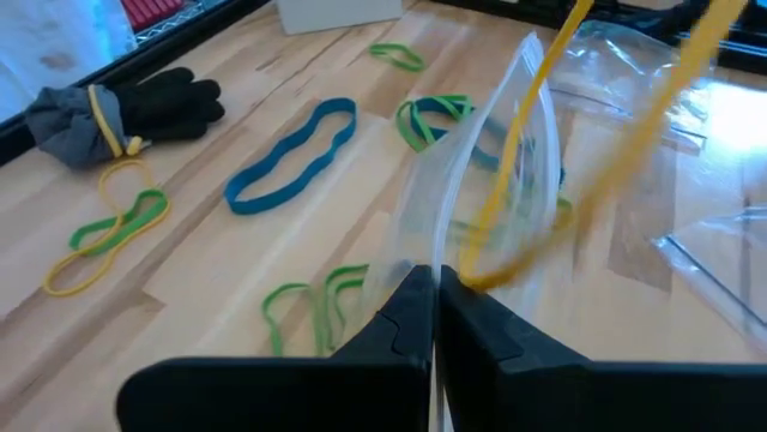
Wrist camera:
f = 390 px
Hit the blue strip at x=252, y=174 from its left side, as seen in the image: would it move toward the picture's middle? yes
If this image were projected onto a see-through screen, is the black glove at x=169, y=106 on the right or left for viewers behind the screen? right
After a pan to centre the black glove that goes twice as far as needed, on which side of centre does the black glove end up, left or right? right
